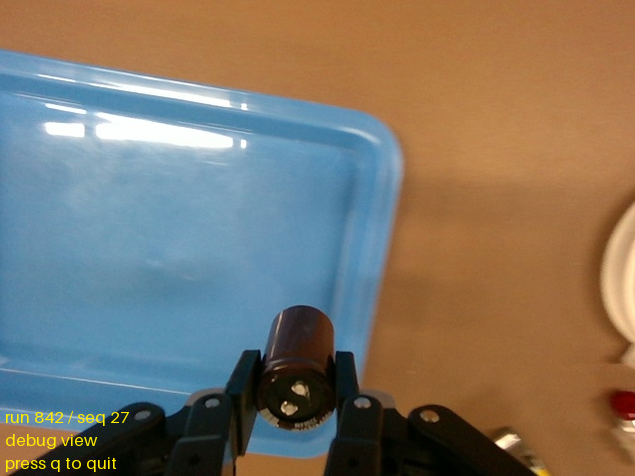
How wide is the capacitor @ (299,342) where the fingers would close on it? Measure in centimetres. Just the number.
2.6
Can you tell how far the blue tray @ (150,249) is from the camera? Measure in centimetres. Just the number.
29.1
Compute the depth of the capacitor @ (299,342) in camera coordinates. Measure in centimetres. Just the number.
14.5
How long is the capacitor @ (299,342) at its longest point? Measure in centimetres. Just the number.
5.2
